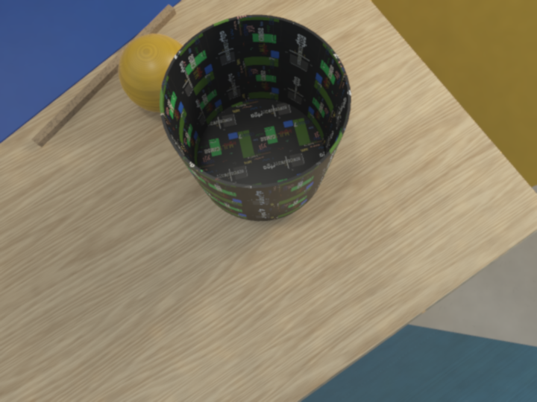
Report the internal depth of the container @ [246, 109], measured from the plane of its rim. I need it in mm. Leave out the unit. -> 111
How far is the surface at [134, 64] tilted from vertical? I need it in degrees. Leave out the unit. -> 65
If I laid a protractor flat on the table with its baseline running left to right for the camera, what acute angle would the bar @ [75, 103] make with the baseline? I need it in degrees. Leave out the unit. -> 51
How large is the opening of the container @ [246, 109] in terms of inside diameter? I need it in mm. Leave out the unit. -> 120
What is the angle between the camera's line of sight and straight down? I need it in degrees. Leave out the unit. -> 14
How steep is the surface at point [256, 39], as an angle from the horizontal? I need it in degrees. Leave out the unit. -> 89
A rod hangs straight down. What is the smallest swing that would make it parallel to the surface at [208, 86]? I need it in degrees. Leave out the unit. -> 1
